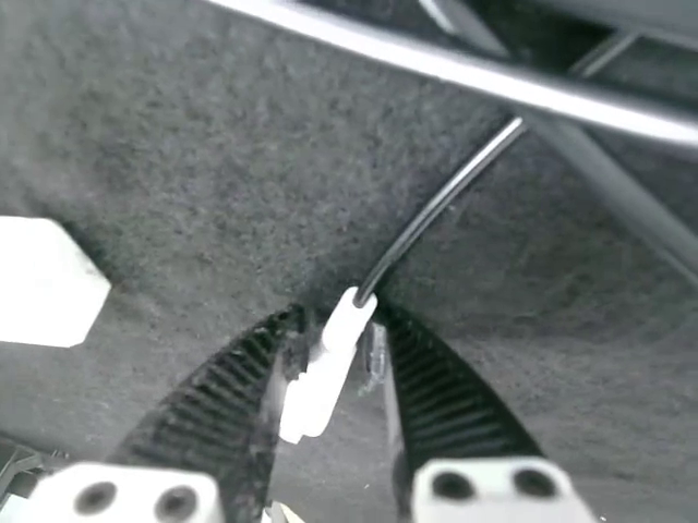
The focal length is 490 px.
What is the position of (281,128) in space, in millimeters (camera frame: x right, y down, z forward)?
(-10, -21, 81)

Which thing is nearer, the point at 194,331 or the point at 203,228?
the point at 203,228

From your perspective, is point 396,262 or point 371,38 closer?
point 371,38

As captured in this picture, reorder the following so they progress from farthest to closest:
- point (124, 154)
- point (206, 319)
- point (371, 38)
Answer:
point (206, 319), point (124, 154), point (371, 38)

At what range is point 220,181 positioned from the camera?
0.093 meters

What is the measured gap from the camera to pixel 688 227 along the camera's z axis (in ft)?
0.267

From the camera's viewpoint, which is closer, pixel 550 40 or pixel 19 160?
pixel 550 40

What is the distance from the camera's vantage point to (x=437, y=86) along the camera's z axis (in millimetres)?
72

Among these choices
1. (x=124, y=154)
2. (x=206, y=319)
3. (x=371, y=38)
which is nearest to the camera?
(x=371, y=38)

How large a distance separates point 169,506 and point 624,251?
0.086m

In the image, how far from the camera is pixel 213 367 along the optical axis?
0.105 m

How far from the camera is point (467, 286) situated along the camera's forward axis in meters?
0.103

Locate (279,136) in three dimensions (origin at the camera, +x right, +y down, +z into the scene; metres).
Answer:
(-0.011, -0.020, 0.083)

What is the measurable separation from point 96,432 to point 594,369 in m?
0.209

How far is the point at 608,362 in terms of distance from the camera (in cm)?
11.1

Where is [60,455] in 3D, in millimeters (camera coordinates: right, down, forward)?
(-153, 109, 268)

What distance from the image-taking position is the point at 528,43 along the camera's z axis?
0.222ft

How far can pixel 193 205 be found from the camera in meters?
0.099

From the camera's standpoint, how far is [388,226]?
95mm

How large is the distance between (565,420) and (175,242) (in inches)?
4.30

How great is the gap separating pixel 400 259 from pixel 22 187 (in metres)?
0.083

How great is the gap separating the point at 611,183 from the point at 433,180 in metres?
0.027

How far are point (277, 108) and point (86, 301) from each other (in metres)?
0.080
